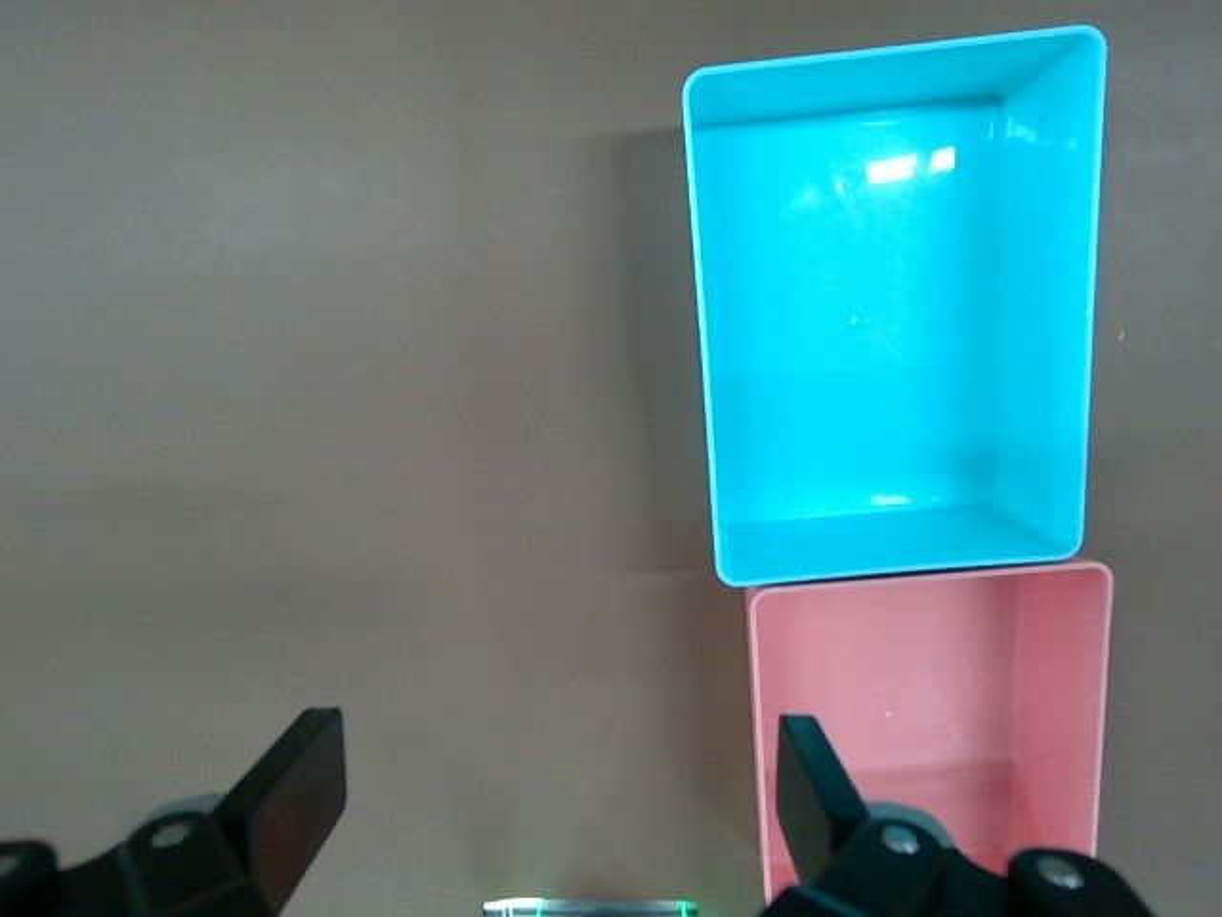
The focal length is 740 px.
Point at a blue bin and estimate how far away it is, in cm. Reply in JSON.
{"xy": [898, 199], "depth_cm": 52.7}
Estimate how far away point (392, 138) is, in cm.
52.9
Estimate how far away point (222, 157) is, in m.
0.536
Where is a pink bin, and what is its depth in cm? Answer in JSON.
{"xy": [951, 686], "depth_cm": 60.4}
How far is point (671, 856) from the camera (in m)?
0.651
